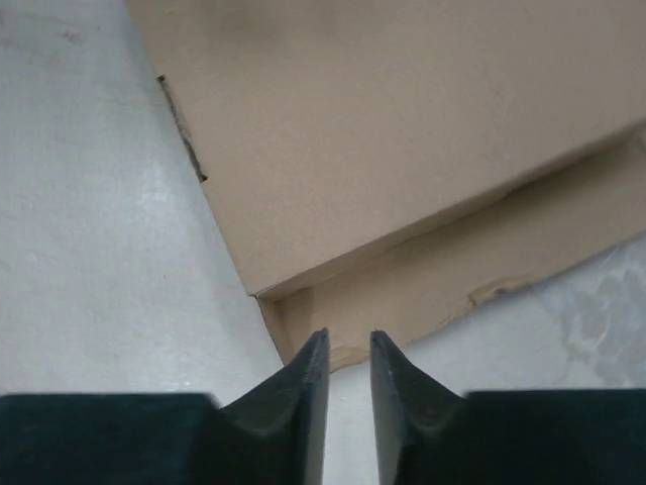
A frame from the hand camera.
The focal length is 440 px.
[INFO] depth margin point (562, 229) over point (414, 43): 0.046 meters.
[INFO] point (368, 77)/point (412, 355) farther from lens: Point (412, 355).
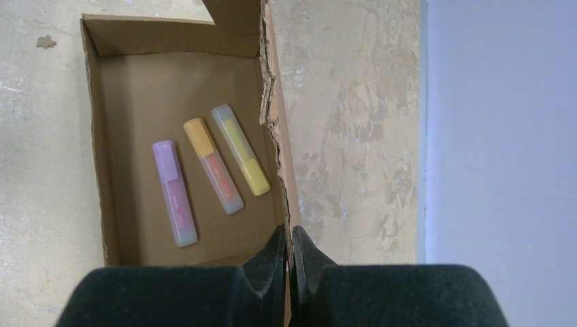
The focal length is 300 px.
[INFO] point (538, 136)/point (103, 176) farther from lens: Point (538, 136).
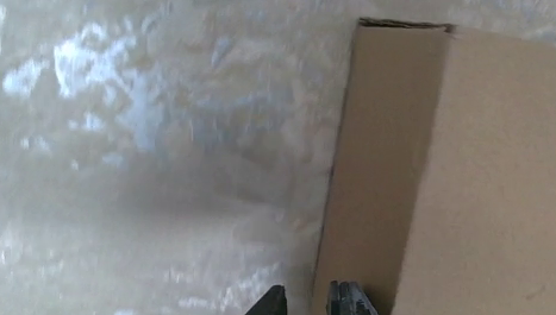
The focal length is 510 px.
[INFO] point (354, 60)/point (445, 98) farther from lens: Point (354, 60).
